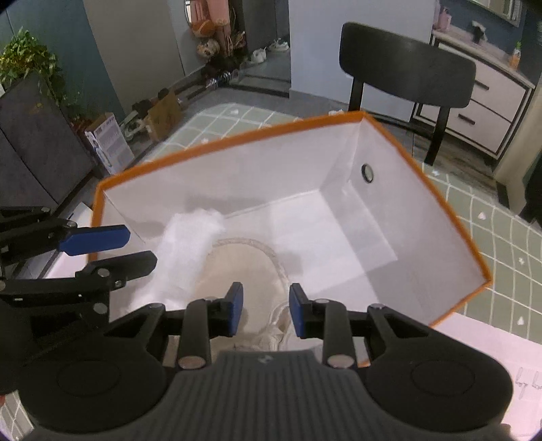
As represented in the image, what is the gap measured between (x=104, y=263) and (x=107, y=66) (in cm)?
211.0

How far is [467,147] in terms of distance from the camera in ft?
4.700

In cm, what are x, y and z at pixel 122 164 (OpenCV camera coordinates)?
(-100.9, -44.1, 149.8)

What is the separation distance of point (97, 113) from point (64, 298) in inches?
76.01

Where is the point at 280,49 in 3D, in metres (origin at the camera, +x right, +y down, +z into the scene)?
(0.151, -2.192, 2.546)

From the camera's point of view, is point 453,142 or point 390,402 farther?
point 453,142

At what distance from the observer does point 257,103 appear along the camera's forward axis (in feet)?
5.947

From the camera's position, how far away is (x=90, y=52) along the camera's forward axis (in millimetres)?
1152

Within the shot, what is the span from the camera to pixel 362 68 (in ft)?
1.925

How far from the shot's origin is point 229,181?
0.875 feet

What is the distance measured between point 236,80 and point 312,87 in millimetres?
812

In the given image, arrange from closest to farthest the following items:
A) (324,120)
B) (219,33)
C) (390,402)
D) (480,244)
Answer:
(390,402) → (324,120) → (480,244) → (219,33)

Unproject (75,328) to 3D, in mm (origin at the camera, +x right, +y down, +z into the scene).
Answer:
(-81, 42, 77)

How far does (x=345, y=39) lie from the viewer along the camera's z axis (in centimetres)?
54.8

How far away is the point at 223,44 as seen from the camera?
2014 millimetres

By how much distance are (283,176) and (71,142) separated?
1.638 metres

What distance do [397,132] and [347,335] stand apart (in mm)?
1889

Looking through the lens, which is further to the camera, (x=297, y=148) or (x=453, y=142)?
(x=453, y=142)

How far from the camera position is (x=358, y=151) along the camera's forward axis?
27.8 centimetres

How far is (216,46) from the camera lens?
1985mm

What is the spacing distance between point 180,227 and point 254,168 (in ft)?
0.330

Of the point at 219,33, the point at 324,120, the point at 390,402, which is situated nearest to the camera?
the point at 390,402

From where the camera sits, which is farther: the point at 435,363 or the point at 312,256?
the point at 312,256
